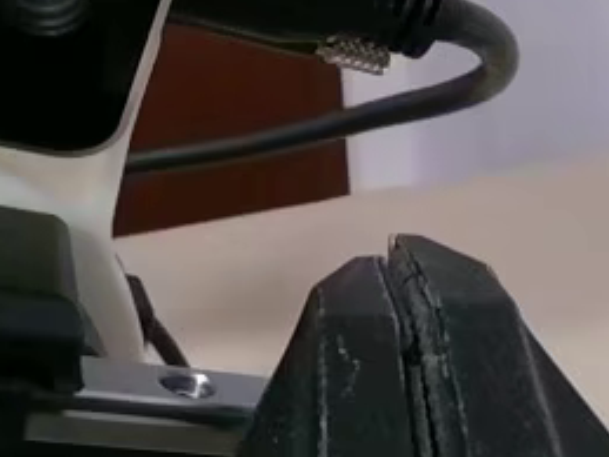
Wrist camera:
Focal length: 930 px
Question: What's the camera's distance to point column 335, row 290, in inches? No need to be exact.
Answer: 3 in

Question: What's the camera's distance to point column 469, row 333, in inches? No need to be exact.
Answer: 3 in

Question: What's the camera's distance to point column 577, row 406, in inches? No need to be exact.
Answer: 3 in

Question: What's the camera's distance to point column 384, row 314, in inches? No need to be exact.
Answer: 3 in

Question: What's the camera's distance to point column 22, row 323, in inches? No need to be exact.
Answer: 4 in

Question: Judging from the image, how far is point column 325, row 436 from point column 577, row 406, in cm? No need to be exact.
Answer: 2 cm

